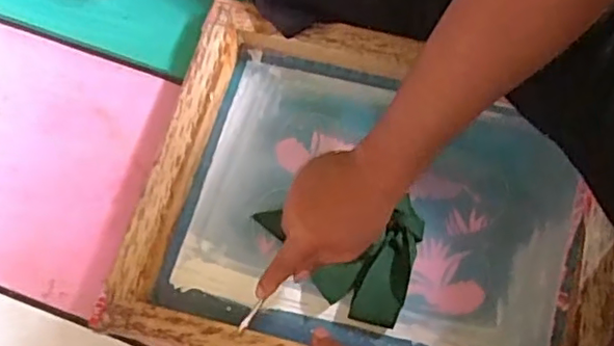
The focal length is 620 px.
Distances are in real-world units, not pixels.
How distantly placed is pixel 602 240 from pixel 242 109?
1.278 ft

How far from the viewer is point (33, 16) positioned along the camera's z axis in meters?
0.731

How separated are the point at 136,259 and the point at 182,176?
93mm

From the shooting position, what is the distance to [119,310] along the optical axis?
584mm

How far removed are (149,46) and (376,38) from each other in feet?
0.836

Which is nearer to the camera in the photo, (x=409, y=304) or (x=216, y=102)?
(x=409, y=304)

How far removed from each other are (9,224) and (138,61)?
22.2 centimetres

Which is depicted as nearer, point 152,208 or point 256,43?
point 152,208

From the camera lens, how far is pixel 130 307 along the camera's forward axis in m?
0.585

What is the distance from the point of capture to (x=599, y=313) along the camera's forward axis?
1.759 ft

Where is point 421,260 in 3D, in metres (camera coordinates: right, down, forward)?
(0.115, 0.087, 0.607)

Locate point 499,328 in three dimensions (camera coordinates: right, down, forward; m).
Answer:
(0.188, 0.152, 0.582)

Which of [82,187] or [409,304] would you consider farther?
[82,187]

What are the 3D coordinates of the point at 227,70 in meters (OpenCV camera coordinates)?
(-0.083, -0.107, 0.674)

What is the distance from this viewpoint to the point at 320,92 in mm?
674

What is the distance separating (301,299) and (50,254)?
10.33 inches

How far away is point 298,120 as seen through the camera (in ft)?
2.177

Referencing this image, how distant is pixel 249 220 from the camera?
634mm

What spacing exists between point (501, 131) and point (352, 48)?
0.580ft

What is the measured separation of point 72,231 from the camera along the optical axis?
2.167 ft

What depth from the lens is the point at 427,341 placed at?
1.914 feet
